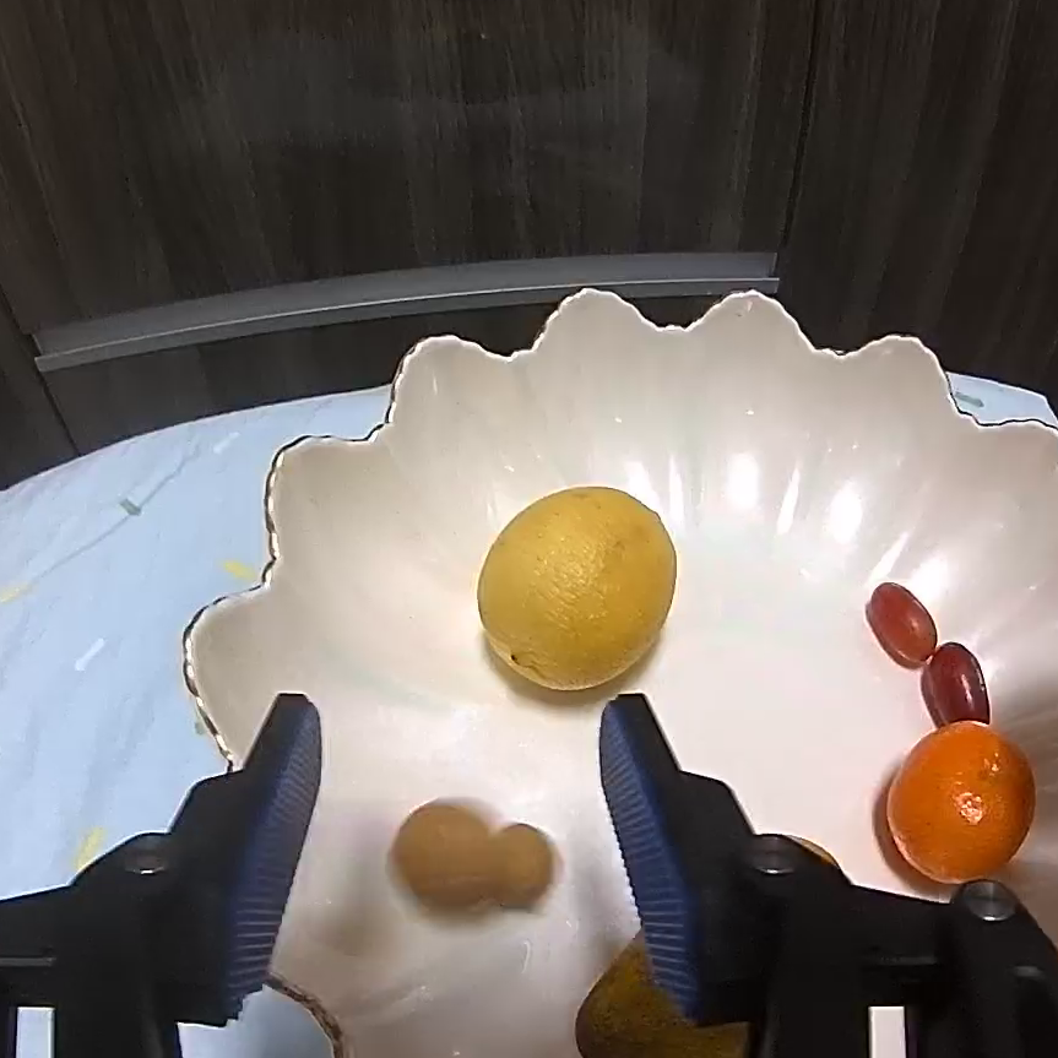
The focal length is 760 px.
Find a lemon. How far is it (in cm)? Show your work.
Location: (574, 592)
Edge pixels: (529, 680), (622, 493)
Size in pixels = sqrt((622 - 529)^2 + (680 - 493)^2) = 209 px
True size: about 5.7 cm
Depth = focal length * true size / size in pixels = 760 * 5.7 / 209 = 20.7 cm
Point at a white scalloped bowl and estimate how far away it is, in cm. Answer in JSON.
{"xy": [806, 476], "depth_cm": 25.3}
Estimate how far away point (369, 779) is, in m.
0.196
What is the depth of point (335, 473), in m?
0.219
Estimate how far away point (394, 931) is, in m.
0.165
